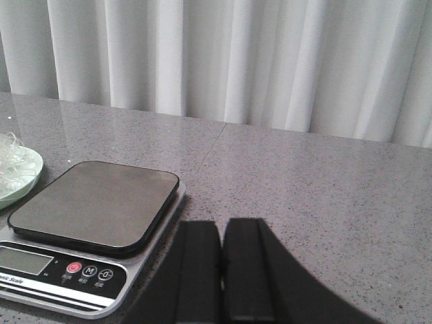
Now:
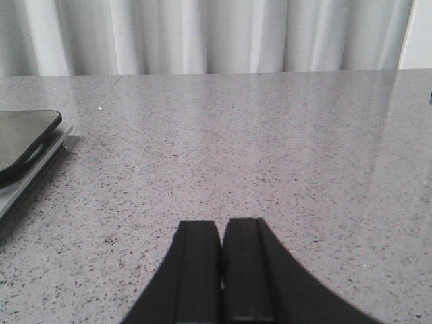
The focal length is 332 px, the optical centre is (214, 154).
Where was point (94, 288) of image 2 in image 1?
out of view
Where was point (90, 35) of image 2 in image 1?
[205, 83]
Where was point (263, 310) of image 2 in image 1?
on the gripper
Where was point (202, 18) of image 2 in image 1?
[314, 81]
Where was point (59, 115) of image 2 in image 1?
[177, 179]
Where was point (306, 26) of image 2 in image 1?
[426, 101]
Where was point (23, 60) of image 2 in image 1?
[145, 96]
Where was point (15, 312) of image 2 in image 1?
out of view
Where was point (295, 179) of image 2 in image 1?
[399, 305]
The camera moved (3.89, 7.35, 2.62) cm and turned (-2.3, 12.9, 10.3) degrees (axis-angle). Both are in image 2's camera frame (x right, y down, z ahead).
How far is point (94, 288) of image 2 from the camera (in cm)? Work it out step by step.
Same point in image 1: out of view, so can't triangulate
Depth ≈ 20.2 cm
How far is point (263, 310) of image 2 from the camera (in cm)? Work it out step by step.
Same point in image 1: it moves with the camera, so can't triangulate
Depth ≈ 7.3 cm
